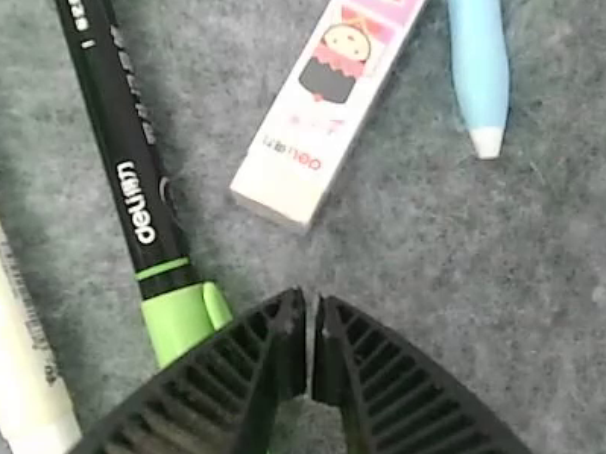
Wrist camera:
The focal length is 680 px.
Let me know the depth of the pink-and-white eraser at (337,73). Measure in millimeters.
~126 mm
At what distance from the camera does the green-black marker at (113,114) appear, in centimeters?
~12.9 cm
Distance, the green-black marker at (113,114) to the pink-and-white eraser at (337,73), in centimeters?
~4.2 cm
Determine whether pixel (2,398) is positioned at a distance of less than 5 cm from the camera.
No
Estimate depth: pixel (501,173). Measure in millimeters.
~141 mm
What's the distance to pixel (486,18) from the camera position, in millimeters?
~133 mm
